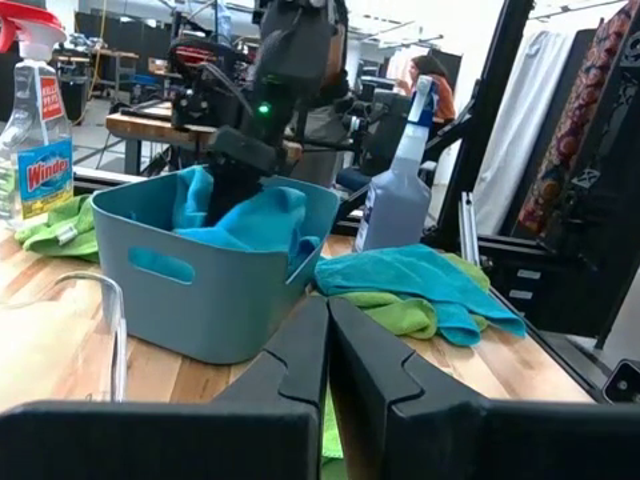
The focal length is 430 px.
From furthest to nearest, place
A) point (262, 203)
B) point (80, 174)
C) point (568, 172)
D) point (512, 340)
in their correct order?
1. point (568, 172)
2. point (80, 174)
3. point (512, 340)
4. point (262, 203)

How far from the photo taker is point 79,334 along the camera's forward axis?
0.384 meters

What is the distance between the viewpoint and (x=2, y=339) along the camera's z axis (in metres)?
0.354

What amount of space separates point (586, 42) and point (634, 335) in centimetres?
202.4

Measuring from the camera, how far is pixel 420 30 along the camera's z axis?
15.944 ft

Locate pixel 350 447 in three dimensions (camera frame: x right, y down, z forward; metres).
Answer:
(0.006, 0.039, 0.082)

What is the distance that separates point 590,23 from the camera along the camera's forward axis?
125.16 inches

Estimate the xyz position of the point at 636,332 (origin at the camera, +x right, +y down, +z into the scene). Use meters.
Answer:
(1.955, 0.575, 2.781)

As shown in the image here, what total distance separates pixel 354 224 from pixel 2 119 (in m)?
5.520

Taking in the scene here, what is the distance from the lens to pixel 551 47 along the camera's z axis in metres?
3.370

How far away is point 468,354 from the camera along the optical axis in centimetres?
49.2

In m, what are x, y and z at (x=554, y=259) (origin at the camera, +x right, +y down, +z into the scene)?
(0.450, 0.038, 0.861)

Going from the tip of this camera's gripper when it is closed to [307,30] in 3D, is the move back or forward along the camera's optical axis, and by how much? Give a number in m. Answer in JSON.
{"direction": "forward", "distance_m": 0.249}

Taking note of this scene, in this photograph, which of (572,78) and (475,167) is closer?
(475,167)

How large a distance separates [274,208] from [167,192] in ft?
0.491

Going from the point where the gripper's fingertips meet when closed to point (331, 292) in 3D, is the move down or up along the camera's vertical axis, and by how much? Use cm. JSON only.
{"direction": "down", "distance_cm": 4.5}

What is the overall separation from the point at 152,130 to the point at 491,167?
2.939 metres

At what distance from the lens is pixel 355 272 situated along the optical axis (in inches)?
21.72

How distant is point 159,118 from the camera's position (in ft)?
5.857

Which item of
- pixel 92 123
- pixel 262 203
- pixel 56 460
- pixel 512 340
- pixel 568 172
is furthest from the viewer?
pixel 92 123

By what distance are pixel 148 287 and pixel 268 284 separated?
10.4 centimetres

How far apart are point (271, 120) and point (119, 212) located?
0.602 ft

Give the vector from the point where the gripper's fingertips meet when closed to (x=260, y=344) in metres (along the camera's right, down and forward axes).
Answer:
(-0.058, 0.077, 0.286)

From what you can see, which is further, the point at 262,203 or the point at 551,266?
the point at 551,266

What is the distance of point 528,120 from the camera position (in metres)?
3.489

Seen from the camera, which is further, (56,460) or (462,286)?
(462,286)

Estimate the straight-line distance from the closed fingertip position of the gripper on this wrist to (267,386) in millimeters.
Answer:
49
